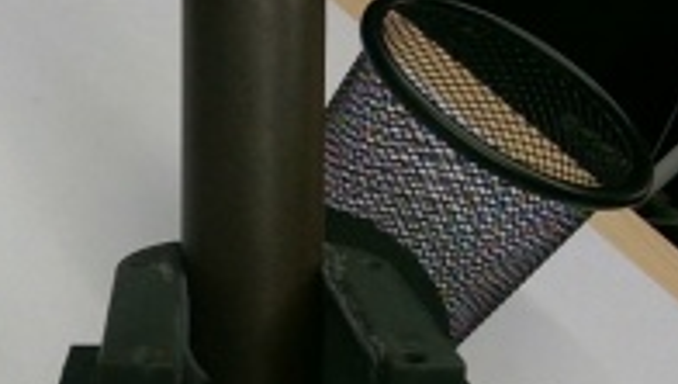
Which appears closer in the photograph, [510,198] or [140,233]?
[510,198]

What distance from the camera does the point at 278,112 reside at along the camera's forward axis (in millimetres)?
78

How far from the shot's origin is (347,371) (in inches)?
2.98

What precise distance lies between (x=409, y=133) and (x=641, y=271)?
0.24m

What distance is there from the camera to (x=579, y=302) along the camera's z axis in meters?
0.35

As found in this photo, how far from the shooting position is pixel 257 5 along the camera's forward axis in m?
0.08

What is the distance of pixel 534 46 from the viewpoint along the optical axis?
25.9cm

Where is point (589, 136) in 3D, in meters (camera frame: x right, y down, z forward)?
(0.074, -0.016, 0.250)

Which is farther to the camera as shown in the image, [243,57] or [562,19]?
[562,19]

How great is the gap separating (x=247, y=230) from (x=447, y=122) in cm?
12.1

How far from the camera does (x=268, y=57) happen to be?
0.08 metres

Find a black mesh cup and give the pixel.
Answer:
(472, 160)

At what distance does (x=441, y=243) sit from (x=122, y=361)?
15.2 centimetres

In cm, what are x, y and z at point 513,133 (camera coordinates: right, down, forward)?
(5.5, -1.8, 26.2)

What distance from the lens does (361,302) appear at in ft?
0.26

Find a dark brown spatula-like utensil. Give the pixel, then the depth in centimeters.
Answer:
(250, 195), 7.6 centimeters

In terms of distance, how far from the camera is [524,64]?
0.849 ft

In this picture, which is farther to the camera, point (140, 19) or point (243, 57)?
point (140, 19)

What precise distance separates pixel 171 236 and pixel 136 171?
0.03 metres
